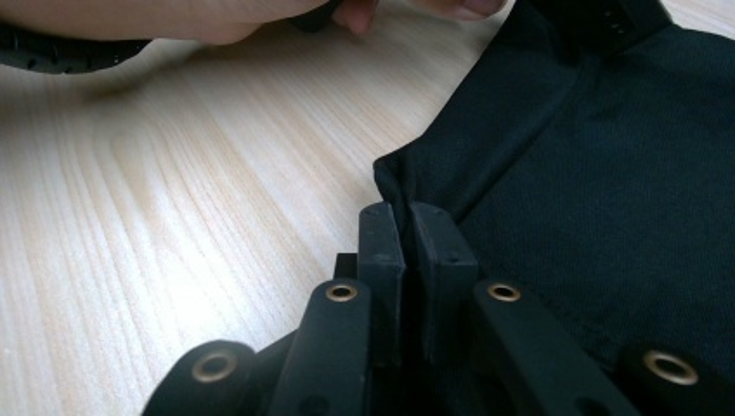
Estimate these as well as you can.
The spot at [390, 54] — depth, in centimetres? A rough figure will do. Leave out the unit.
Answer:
17
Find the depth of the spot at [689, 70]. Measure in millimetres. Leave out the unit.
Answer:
136
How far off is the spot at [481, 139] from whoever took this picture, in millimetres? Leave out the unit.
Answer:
122
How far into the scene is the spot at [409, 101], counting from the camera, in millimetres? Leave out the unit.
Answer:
156
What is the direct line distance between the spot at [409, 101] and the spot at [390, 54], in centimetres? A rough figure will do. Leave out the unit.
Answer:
3
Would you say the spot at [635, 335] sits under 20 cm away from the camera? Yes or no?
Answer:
yes
